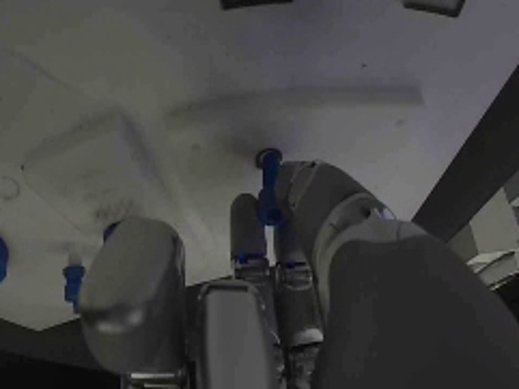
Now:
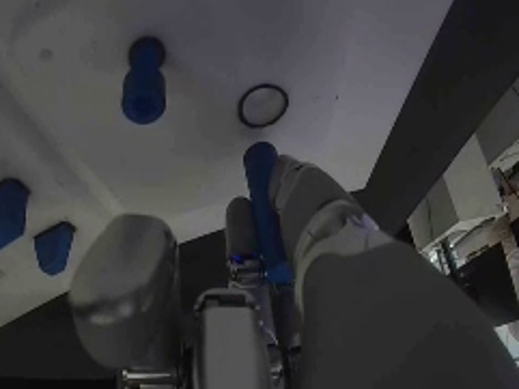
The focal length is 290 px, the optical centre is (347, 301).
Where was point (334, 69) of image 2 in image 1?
[389, 166]
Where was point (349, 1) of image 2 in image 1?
[407, 127]
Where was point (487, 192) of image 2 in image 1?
[508, 229]
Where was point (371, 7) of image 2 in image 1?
[420, 128]
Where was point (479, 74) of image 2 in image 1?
[497, 159]
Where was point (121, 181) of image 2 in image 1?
[218, 227]
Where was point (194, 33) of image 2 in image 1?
[301, 145]
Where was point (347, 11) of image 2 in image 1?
[404, 133]
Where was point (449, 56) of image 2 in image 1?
[474, 151]
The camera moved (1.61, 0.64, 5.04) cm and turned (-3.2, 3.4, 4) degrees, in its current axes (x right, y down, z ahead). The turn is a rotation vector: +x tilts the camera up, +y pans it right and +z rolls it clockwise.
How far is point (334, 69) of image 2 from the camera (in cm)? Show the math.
In image 1: (389, 166)
Lens distortion: too large to triangulate
Depth ≈ 11.2 cm
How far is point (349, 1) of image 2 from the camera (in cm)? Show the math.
In image 1: (407, 127)
Lens distortion: too large to triangulate
Depth ≈ 8.3 cm
